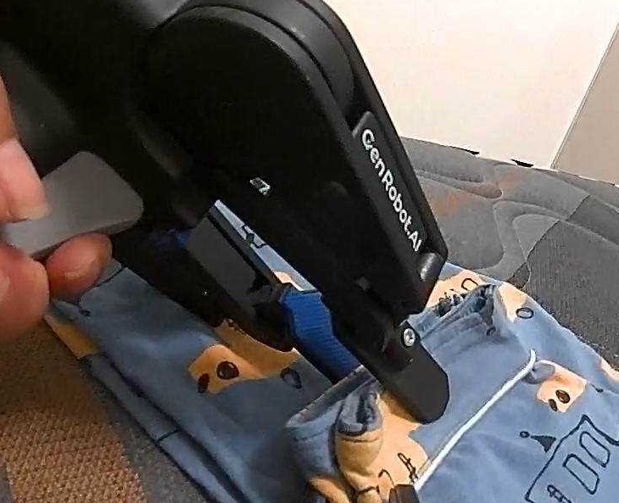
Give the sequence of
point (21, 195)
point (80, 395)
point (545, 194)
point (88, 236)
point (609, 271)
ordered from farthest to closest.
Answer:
point (545, 194)
point (609, 271)
point (80, 395)
point (88, 236)
point (21, 195)

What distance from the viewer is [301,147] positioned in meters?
0.137

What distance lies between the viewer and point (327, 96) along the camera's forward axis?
0.127 meters

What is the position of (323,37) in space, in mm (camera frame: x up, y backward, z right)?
(45, -126, 2)

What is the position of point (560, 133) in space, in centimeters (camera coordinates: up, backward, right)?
(41.2, -195.4, 81.7)

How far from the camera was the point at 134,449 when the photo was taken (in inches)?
6.57

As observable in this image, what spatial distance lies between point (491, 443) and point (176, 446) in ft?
0.335

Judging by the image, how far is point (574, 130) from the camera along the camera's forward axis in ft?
6.368

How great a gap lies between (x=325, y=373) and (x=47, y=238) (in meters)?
0.104

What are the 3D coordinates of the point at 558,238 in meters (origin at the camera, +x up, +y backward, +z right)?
(0.014, -0.482, 0.200)

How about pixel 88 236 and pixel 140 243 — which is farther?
pixel 140 243

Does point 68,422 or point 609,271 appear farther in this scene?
point 609,271

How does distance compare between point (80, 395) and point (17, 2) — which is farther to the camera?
point (80, 395)

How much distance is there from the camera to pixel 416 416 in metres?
0.188

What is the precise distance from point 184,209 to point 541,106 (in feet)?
6.211

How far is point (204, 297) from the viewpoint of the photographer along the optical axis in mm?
210

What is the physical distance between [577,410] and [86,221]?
18.3 centimetres

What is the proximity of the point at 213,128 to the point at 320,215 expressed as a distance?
3.3cm

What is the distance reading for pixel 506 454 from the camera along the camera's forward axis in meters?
0.193

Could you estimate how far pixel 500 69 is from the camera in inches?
66.61

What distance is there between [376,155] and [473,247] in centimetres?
26.9

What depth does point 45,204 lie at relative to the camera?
13.2 cm

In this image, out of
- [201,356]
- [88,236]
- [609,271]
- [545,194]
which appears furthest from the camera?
[545,194]
